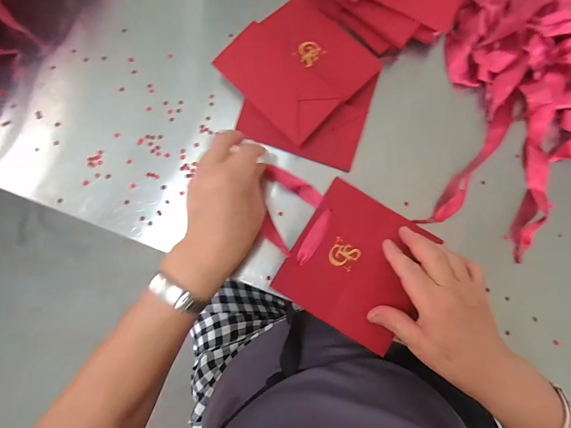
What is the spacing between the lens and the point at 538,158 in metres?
0.294

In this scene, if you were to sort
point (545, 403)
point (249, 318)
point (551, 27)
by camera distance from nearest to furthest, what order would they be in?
point (545, 403) → point (551, 27) → point (249, 318)

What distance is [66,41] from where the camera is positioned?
33.7 centimetres

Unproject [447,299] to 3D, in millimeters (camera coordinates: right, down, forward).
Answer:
(141, 74, 227)

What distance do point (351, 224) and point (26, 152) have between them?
0.367m

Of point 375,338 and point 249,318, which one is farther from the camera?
point 249,318

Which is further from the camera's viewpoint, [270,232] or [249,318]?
[249,318]

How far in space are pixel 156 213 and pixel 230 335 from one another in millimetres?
242

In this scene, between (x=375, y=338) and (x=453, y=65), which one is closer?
(x=375, y=338)

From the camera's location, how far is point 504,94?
0.295m

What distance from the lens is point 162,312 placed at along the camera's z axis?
0.738 feet

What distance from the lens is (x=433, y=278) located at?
246 mm

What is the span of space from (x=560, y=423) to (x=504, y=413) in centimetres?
3.6

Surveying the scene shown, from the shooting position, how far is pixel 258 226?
25.5cm

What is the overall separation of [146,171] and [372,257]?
0.885 feet

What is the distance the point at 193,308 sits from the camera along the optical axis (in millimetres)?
226

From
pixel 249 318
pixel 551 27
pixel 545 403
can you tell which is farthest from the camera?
pixel 249 318

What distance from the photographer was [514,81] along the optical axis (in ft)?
0.949

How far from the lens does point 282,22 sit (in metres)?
0.310

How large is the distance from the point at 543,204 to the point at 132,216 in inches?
18.09

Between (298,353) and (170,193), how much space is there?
0.235 meters

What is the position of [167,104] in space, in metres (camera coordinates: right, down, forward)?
(-0.138, -0.129, 0.318)

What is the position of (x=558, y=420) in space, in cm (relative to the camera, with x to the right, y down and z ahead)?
(21.3, 16.0, 20.1)
